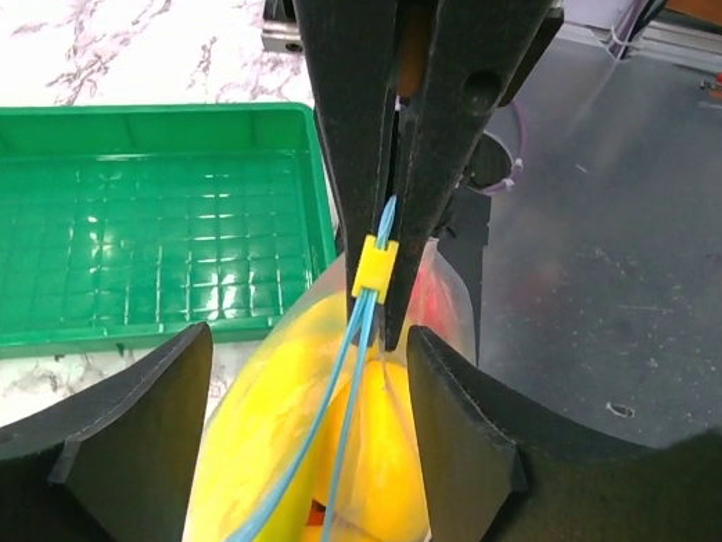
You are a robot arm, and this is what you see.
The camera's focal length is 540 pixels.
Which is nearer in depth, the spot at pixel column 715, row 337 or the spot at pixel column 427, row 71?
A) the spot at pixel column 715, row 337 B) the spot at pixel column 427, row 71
B)
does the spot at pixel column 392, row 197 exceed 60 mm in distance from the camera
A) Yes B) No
A)
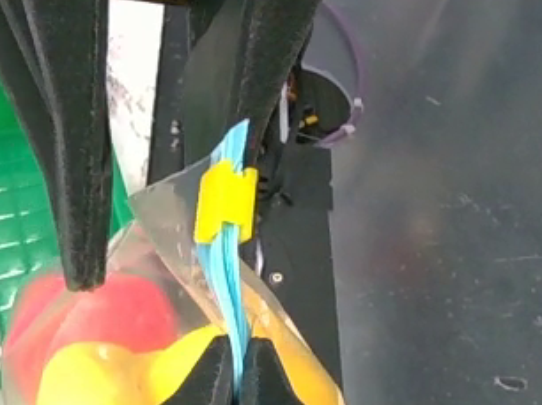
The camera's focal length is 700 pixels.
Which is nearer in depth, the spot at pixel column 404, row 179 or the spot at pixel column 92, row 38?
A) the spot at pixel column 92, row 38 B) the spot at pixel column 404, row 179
A)
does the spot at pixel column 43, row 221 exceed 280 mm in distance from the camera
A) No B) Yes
B)
